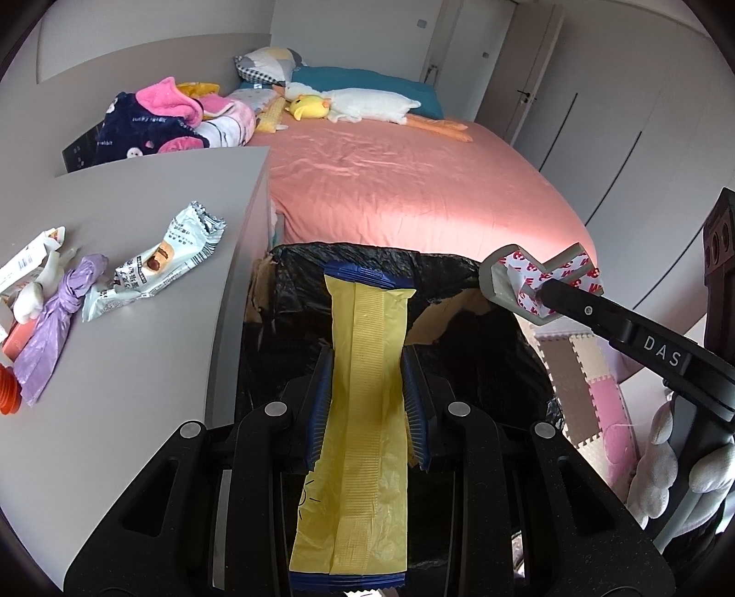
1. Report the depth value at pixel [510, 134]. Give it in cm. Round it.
Approx. 217 cm.
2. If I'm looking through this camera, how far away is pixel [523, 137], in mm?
Approx. 2145 mm.
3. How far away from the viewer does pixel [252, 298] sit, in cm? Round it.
Approx. 31 cm.
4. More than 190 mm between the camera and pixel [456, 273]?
Yes.
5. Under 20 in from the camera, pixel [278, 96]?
No.
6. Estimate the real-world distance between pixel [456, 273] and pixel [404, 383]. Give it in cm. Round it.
Approx. 33 cm.
